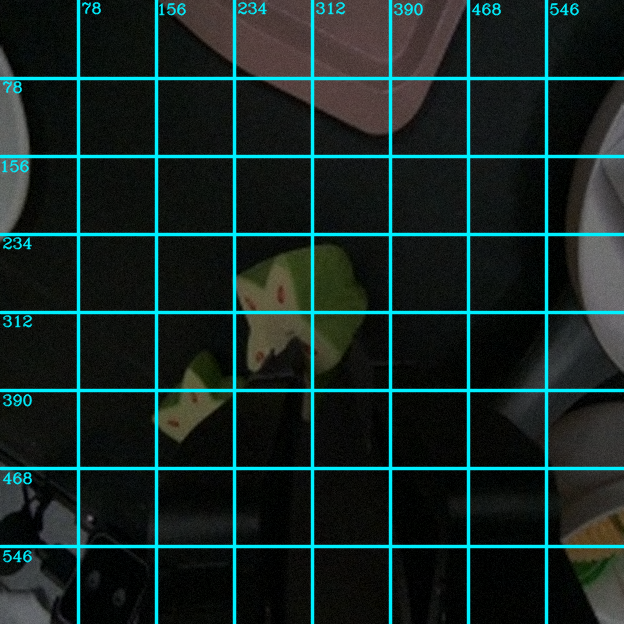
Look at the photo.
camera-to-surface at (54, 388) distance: 9.5 in.
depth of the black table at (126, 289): 8.3 in.
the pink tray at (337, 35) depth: 6.1 in.
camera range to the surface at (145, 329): 8.6 in.
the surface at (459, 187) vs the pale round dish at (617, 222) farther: The surface at (459, 187).
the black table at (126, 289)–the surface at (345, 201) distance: 4.6 in.
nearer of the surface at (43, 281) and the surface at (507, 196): The surface at (507, 196).
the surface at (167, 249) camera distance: 7.9 in.
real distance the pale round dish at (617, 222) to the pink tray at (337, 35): 4.3 in.
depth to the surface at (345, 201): 7.0 in.
